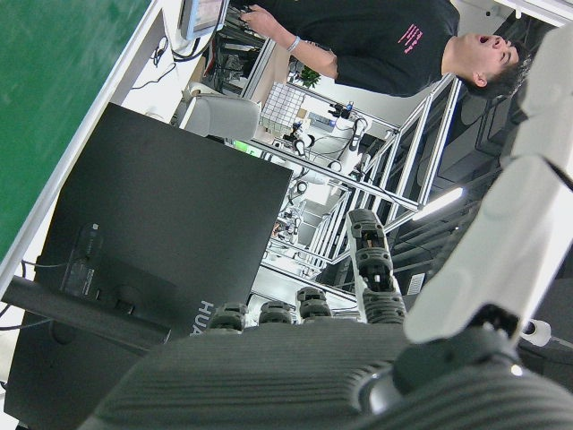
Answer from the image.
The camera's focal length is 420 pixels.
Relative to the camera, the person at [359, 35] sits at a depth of 1.573 meters.
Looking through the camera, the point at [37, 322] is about 0.582 meters away.
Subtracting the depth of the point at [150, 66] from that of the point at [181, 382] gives -0.895 meters.
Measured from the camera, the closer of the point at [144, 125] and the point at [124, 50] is the point at [124, 50].
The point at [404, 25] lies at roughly 1.538 meters from the camera.
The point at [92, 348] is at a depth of 0.629 meters.
